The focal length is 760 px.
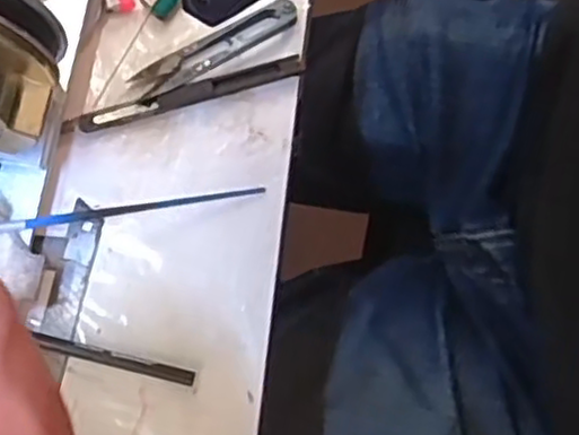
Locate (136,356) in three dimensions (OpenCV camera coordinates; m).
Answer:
(-0.079, 0.069, 0.395)

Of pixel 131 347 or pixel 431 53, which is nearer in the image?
pixel 131 347

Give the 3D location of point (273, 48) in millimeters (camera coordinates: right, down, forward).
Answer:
(-9, -97, 428)

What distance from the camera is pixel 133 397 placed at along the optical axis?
39.0 centimetres

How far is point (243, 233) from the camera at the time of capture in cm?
41.4

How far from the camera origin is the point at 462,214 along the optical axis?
0.53 meters

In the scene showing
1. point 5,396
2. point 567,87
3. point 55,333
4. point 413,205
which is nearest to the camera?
point 5,396

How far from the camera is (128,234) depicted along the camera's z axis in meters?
0.41

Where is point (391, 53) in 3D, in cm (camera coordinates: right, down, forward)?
(6.9, -11.4, 53.0)

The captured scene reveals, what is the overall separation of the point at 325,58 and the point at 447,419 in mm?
245

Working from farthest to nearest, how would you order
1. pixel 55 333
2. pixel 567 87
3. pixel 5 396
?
1. pixel 567 87
2. pixel 55 333
3. pixel 5 396

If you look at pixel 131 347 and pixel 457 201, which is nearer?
pixel 131 347

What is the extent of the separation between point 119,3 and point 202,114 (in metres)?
0.08

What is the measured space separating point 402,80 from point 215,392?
9.96 inches

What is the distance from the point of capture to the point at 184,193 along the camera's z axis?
41.9 centimetres

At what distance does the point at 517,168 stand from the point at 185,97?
23.5 cm

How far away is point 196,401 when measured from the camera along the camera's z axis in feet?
1.29

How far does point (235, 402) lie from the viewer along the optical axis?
1.305 ft

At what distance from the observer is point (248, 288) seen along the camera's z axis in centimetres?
40.7

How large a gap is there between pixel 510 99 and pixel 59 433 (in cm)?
39.3

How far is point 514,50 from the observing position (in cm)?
52.9

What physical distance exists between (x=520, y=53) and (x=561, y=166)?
0.265ft

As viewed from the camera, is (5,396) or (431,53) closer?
(5,396)
